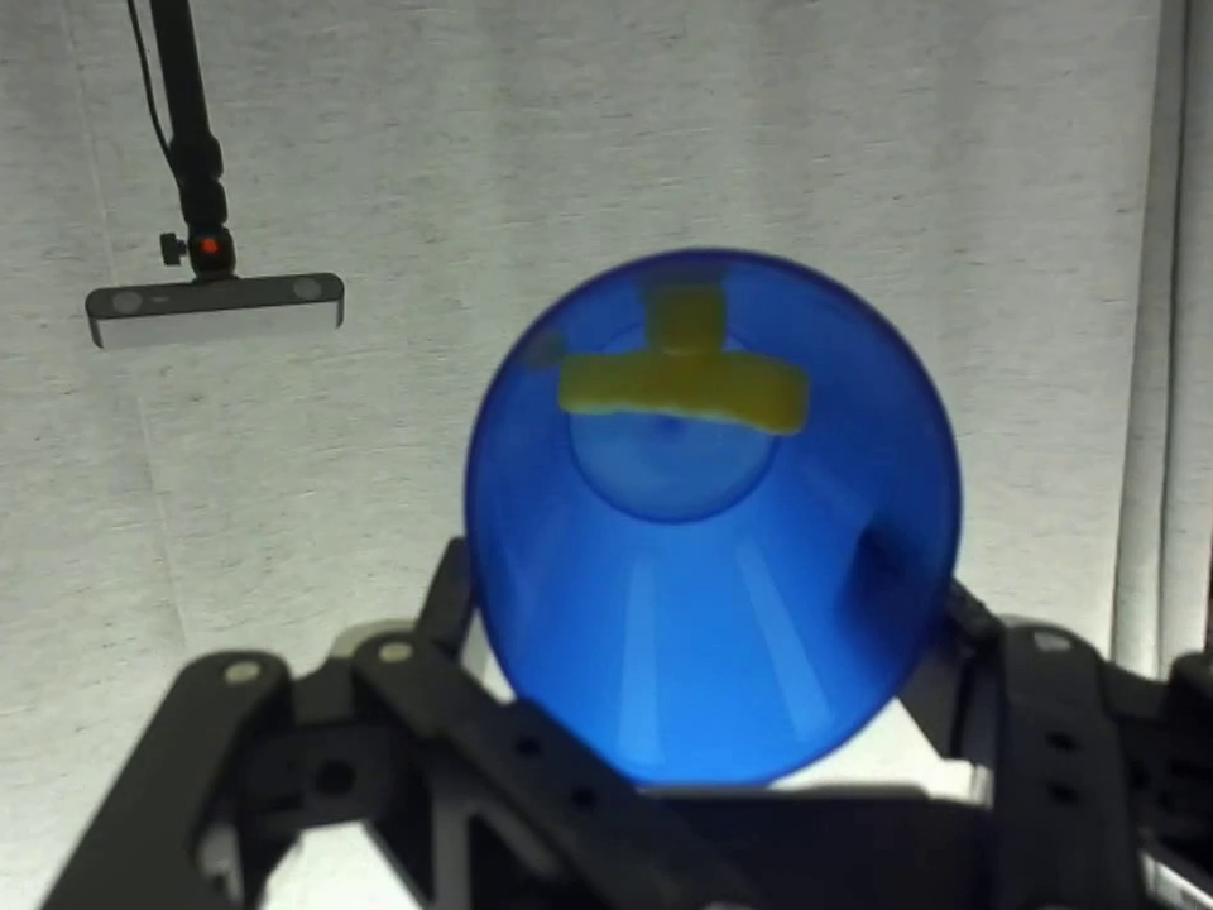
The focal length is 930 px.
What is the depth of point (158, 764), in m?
0.097
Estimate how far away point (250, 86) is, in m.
1.069
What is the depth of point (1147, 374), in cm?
136.1
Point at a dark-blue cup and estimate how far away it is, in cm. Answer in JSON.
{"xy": [691, 659], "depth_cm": 15.5}
